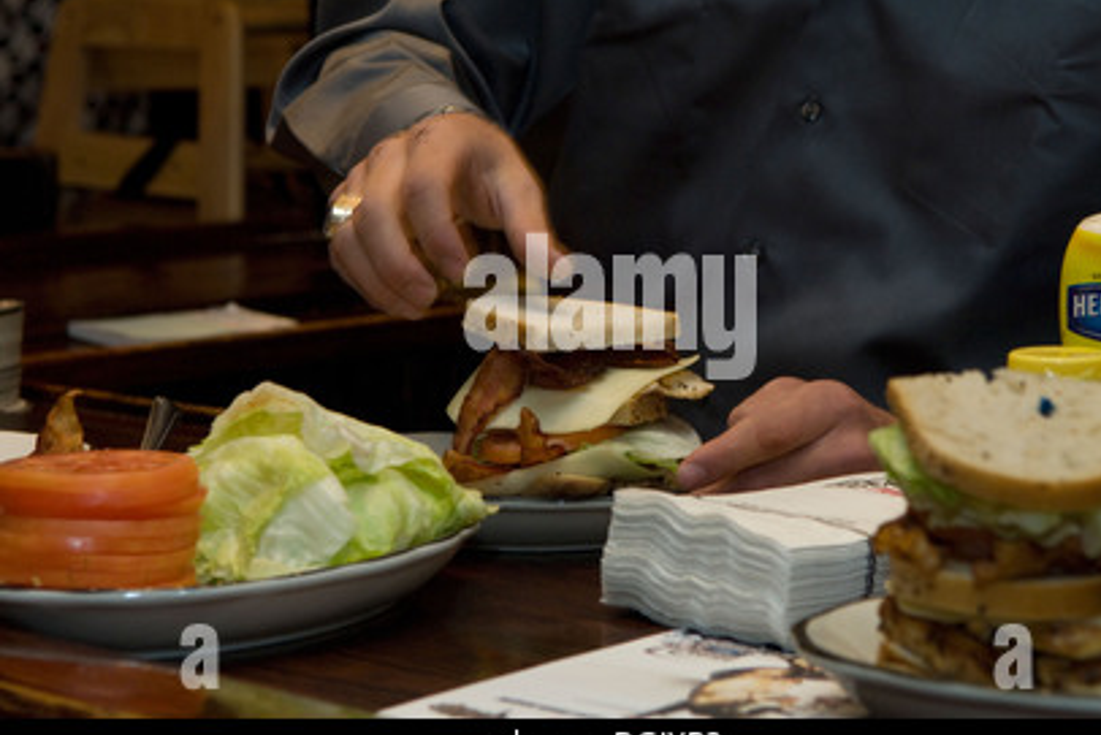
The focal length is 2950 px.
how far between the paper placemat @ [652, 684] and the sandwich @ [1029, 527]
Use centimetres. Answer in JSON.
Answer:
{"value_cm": 21.0}
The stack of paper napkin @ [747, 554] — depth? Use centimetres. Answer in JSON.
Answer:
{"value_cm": 135.0}
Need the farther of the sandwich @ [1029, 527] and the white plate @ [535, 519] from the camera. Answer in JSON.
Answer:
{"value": "white plate"}
